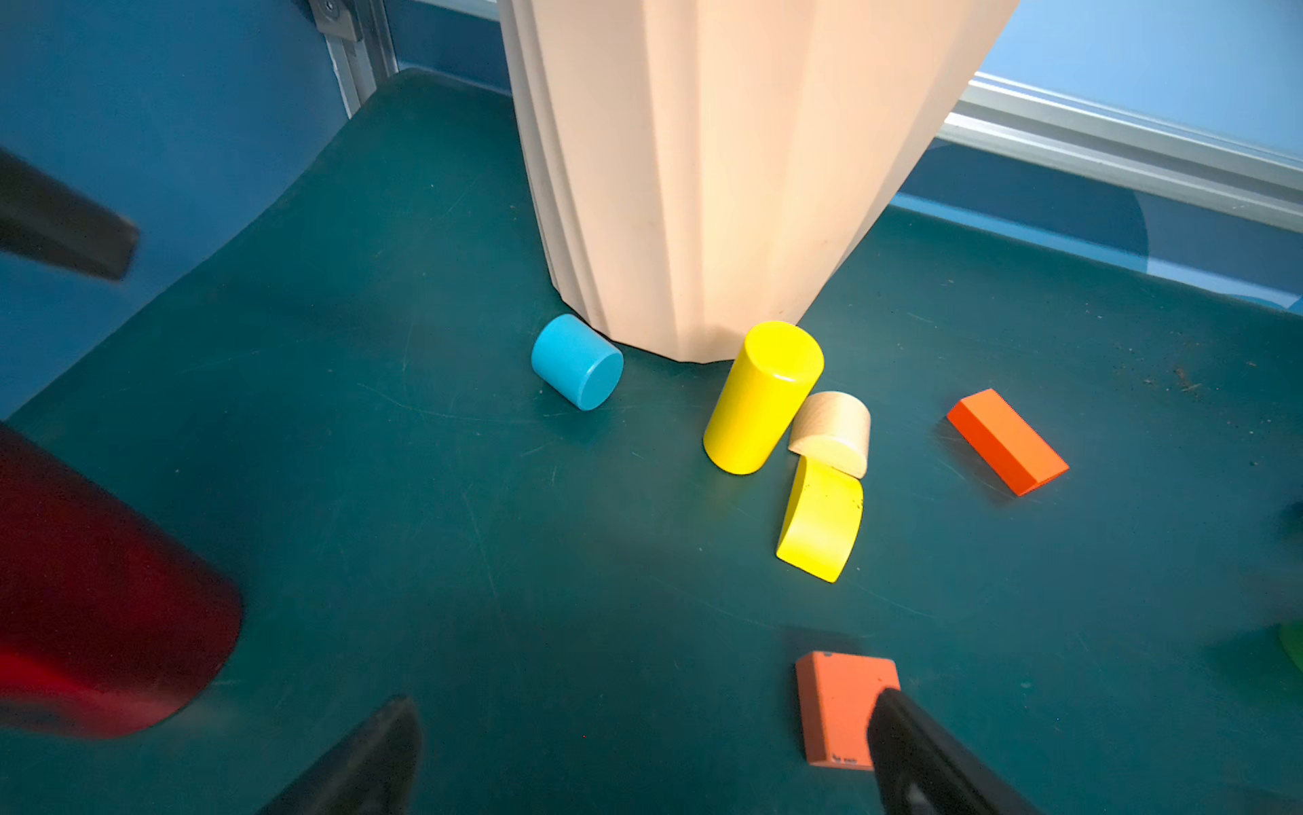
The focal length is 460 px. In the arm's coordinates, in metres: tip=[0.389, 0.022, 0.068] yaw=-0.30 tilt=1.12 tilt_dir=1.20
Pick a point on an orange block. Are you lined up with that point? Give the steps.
Orange block: pixel (836, 699)
Spot straight below the gripper: (615, 735)
Offset right in the image ≈ 0.067 m
Offset up in the image ≈ 0.008 m
Image right, in the arm's axes = (cos(yaw), sin(yaw)) = (cos(-0.30), sin(-0.30)) = (0.955, -0.296)
Image up, in the arm's axes = (-sin(yaw), cos(yaw)) = (0.296, 0.955)
Move = offset right × image right + offset up × image up = 0.067 × (0.955, -0.296) + 0.008 × (0.296, 0.955) = (0.066, -0.012) m
New position = tip + move = (0.389, 0.022) + (0.066, -0.012) = (0.455, 0.010) m
Distance to move = √(0.066² + (-0.012)²) = 0.067 m
Lined up (within 0.02 m)? 0.067 ≥ 0.02, so no
